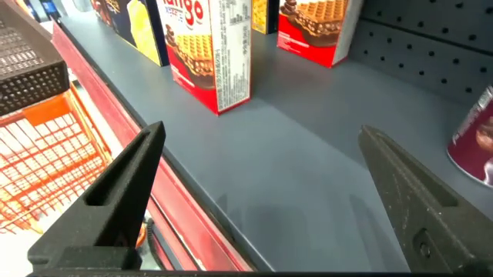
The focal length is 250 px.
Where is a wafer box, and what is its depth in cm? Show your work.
Location: (317, 22)
Edge pixels: (278, 33), (353, 33)
Apparent size = 353 - 278 = 75 px
Physical size ~ 10.1 cm
Depth = focal length * physical size / apparent size = 250 * 10.1 / 75 = 33.7 cm
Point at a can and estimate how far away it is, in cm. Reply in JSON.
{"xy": [470, 149], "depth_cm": 21.9}
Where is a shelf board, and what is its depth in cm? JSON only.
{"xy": [267, 161], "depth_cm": 22.9}
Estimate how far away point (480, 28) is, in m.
0.250
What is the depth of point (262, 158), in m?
0.233
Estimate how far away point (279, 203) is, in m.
0.201
